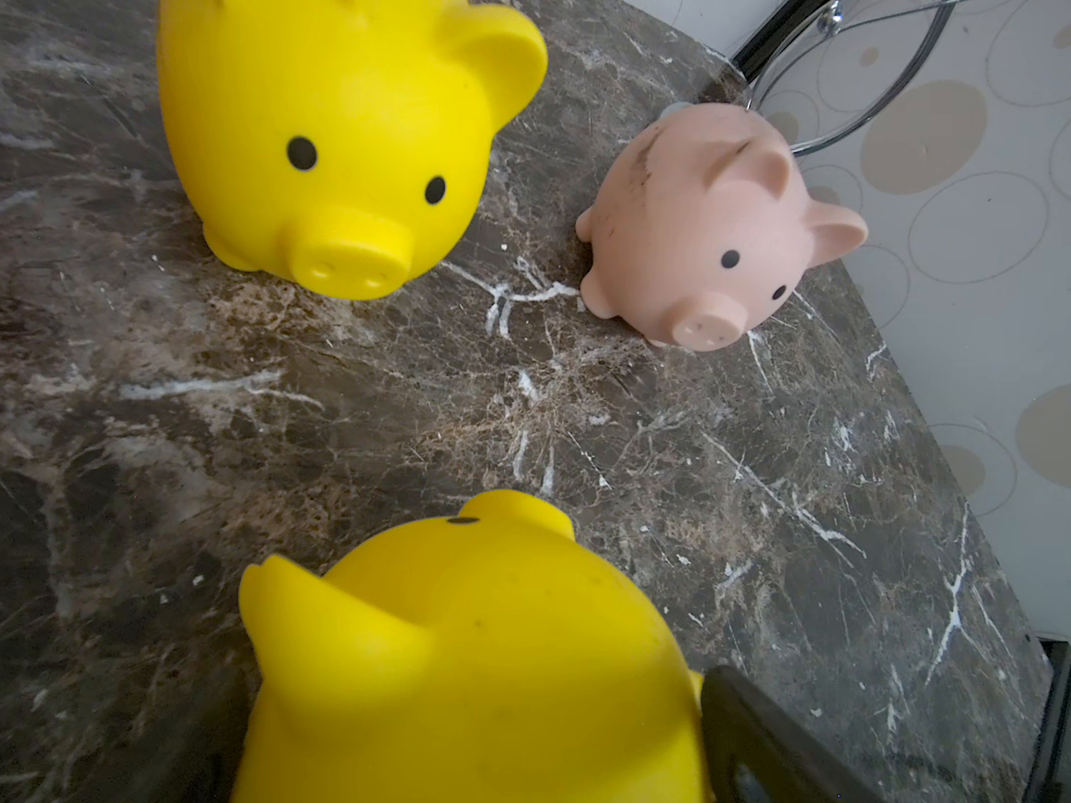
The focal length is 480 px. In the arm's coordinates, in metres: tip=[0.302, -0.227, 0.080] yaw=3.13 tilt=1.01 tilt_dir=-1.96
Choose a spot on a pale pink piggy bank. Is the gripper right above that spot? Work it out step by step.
Pale pink piggy bank: at (705, 225)
Going straight down, the gripper lands at: (471, 693)
Error right in the image ≈ 0.114 m
Error up in the image ≈ 0.168 m
Image right, in the arm's axes = (cos(yaw), sin(yaw)) = (cos(3.13), sin(3.13)) = (-1.000, 0.012)
Image up, in the arm's axes = (-sin(yaw), cos(yaw)) = (-0.012, -1.000)
Move = error right × image right + error up × image up = 0.114 × (-1.000, 0.012) + 0.168 × (-0.012, -1.000) = (-0.116, -0.167) m
Goal = tip + move = (0.302, -0.227) + (-0.116, -0.167) = (0.186, -0.394) m
Length of the move = √((-0.116)² + (-0.167)²) = 0.203 m
Lined up (within 0.02 m)? 0.203 ≥ 0.02, so no
